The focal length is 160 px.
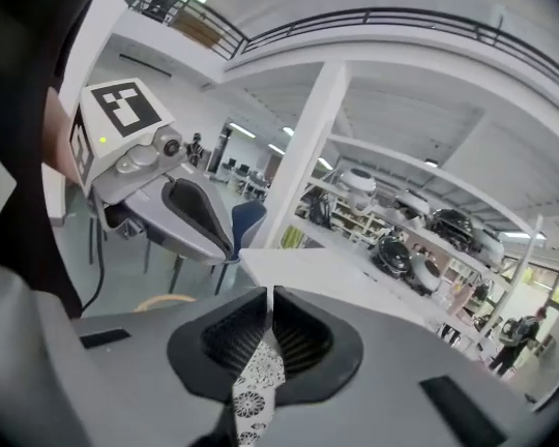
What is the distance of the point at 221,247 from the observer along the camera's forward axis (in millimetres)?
132

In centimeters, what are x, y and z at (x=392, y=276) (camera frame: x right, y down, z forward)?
(84.0, 40.8, 100.9)

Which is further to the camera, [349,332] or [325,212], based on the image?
[325,212]

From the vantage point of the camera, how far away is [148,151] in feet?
0.315

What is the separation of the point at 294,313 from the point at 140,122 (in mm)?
179

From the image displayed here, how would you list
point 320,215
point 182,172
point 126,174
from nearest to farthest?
point 126,174, point 182,172, point 320,215

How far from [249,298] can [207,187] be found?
4.76 inches

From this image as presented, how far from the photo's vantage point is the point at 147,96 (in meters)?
0.093

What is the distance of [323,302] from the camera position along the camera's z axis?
0.088 meters

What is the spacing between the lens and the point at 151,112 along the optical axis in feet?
0.307

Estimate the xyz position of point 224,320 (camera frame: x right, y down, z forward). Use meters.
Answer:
(-0.026, 0.048, 0.068)

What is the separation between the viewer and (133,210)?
8.6 cm

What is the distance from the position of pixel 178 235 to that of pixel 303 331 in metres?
0.108

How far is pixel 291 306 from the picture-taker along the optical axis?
87 mm

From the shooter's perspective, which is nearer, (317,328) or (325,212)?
(317,328)

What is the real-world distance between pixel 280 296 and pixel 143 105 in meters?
0.196

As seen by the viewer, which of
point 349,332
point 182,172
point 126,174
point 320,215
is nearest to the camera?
point 349,332

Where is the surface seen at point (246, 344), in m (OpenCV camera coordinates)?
(-0.020, 0.077, 0.085)

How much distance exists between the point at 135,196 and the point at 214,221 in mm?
73

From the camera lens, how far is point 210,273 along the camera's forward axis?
1.382 metres

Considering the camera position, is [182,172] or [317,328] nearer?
[317,328]

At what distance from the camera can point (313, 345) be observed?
7.0cm

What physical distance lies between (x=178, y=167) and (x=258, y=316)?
5.91 inches
